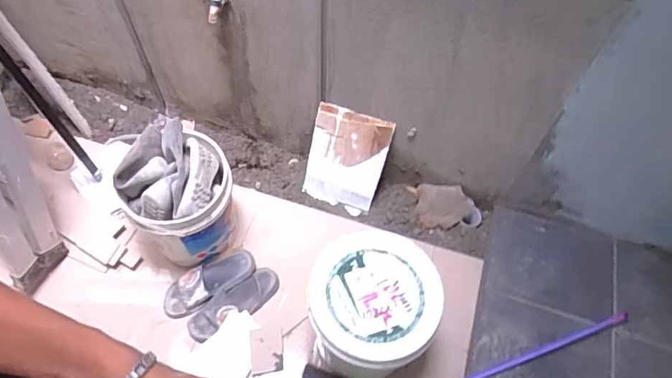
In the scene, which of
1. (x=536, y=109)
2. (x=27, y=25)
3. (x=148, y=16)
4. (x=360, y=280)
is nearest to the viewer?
(x=360, y=280)

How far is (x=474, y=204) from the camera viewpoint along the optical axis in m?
1.63

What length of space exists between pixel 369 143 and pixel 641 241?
2.950ft

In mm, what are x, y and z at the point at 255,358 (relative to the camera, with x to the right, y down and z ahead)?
(-226, 476, 1315)

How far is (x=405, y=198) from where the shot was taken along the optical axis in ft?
5.36

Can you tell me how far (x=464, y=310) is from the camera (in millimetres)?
1403

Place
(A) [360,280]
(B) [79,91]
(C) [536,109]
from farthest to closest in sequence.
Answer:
(B) [79,91] → (C) [536,109] → (A) [360,280]

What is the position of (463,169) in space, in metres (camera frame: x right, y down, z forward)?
(0.402, -0.060, 1.491)

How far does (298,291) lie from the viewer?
1.42 m

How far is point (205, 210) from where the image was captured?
1210 mm

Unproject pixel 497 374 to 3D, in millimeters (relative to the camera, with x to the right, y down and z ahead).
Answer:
(449, 515, 1312)

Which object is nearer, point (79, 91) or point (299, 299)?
point (299, 299)

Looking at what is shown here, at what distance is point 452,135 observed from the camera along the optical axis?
4.557 feet

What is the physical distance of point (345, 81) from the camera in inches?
53.37

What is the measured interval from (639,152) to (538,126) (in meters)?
0.28

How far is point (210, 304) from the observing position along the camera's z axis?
4.490ft

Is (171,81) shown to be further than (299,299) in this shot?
Yes

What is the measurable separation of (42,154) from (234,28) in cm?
81.0

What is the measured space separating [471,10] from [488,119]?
0.34 meters

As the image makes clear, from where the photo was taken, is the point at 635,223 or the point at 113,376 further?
the point at 635,223

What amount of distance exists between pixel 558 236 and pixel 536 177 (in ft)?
0.78

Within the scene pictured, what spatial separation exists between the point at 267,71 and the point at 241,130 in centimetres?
35.9

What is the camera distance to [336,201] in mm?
1631
